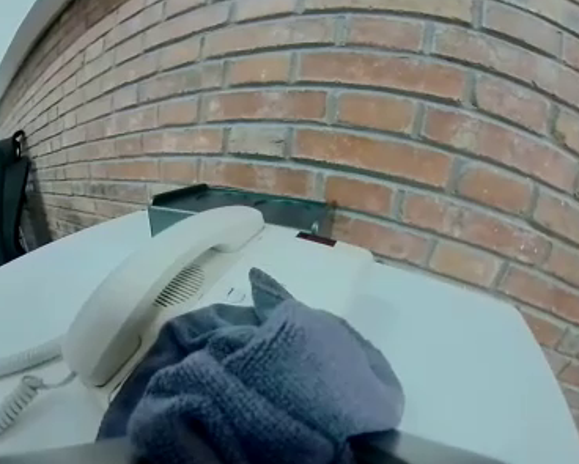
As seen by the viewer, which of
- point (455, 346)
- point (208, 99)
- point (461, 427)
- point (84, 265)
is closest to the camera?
point (461, 427)

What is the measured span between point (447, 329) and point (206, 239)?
279mm

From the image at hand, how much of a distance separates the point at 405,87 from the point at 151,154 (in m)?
0.510

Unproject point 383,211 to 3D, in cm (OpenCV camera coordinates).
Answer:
(14.0, -3.4, 35.3)

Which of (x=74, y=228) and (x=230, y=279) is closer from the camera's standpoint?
(x=230, y=279)

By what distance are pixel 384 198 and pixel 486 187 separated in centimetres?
14.6

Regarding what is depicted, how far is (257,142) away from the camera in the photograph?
406 mm

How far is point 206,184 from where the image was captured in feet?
1.426

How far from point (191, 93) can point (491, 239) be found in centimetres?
56.4

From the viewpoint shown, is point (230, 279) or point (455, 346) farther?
point (455, 346)

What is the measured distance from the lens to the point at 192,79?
420mm

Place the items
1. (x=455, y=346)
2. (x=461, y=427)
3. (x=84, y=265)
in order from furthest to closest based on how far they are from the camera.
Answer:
(x=84, y=265), (x=455, y=346), (x=461, y=427)

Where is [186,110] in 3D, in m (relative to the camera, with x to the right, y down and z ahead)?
(-0.197, -0.247, 0.445)

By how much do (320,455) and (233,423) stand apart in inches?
1.07

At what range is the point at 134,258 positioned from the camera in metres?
0.148

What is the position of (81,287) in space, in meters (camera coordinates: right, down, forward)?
(-0.268, 0.056, 0.239)

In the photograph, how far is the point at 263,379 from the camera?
5.9cm

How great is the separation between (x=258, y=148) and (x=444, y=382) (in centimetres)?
41.3

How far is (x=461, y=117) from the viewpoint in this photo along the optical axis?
0.917 ft

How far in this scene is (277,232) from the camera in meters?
0.235

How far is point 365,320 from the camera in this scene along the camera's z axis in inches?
9.52

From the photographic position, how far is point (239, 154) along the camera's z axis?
1.393 ft

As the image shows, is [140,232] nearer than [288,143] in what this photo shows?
No
